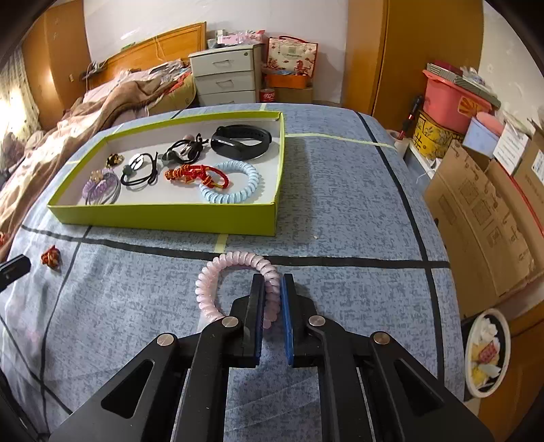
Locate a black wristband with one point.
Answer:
(241, 141)

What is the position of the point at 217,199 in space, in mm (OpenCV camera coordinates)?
(-42, -24, 162)

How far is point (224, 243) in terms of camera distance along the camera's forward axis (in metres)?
0.14

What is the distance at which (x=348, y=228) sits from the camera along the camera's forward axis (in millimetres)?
148

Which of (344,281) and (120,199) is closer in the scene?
(344,281)

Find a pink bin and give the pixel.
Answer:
(452, 98)

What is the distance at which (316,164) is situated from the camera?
7.77 inches

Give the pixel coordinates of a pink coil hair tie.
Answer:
[234,265]

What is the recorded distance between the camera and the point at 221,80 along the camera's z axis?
1.02 metres

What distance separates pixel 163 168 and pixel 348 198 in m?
0.19

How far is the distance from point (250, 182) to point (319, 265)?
0.289ft

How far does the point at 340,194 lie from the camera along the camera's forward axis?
0.561 ft

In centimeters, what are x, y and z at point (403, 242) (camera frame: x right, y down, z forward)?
(10.3, 1.1, 13.9)

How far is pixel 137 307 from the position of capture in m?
0.12

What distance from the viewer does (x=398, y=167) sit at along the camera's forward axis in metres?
0.20

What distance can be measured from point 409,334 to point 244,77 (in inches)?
52.92

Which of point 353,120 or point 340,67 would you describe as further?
point 340,67

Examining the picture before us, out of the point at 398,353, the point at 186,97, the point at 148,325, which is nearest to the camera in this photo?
the point at 398,353

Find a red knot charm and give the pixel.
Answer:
(190, 173)

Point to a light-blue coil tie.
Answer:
(231, 183)

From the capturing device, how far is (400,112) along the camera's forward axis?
72.3cm

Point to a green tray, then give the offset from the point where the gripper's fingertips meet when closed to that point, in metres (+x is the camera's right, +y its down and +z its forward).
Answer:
(169, 217), offset (-0.073, -0.044, 0.007)

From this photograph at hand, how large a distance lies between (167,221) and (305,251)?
0.10m
